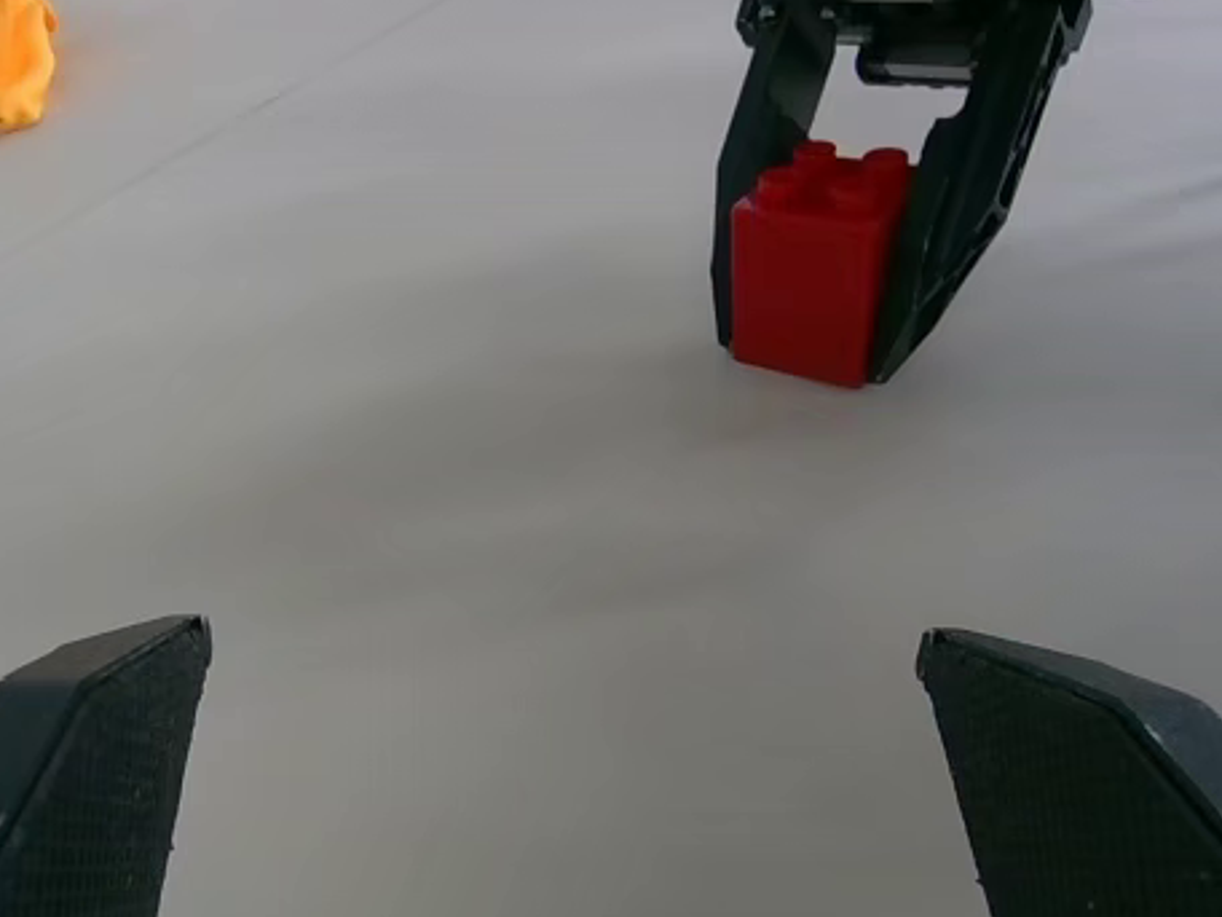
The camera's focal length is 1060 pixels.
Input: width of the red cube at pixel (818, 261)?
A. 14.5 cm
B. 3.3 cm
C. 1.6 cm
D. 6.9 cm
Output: B
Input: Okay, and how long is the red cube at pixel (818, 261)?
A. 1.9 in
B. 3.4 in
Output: A
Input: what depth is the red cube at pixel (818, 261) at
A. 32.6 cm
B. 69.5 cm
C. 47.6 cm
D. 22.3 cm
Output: D
